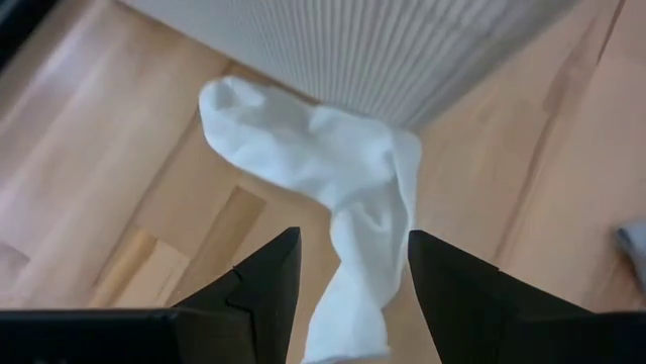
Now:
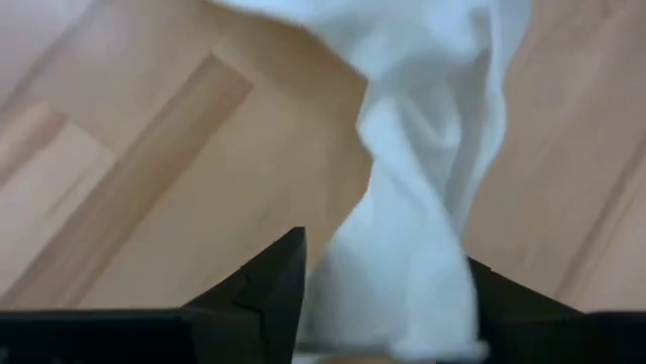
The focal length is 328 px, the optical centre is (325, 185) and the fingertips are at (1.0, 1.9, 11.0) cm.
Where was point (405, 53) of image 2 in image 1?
[350, 187]
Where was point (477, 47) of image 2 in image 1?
[391, 174]
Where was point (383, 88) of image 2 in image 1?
[339, 208]
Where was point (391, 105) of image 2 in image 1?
[344, 214]
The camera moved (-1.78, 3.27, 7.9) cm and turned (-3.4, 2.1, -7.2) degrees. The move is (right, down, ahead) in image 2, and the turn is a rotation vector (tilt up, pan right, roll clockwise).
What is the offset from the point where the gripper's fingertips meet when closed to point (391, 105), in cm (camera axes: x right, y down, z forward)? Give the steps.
Same point in image 1: (344, 214)
Lens distortion: small
Corrected for the turn = (344, 214) rotated by (3.4, -2.1, 7.2) degrees = (329, 196)
Shift in y = 196 - 105 = 91 px
Pixels from centre = 196 - 185 = 11 px
Depth = (focal length · move down - pixels from centre · move ahead) / shift = (328 · 3.27 - 11 · 7.9) / 91 = (1072.56 - 86.9) / 91 = 985.66 / 91 = 10.8 cm
Right of the camera = (x - centre x) · depth / focal length = (391 - 325) · 10.8 / 328 = 2.2 cm
Down from the camera = (y - centre y) · depth / focal length = (105 - 185) · 10.8 / 328 = -2.6 cm
From the fingertips = (right, down, depth) - fingertips = (2.2, -2.6, 10.8) - (1.0, 1.9, 11.0) = (1.2, -4.5, -0.2) cm
If I closed now, would that point be between the fingertips? no
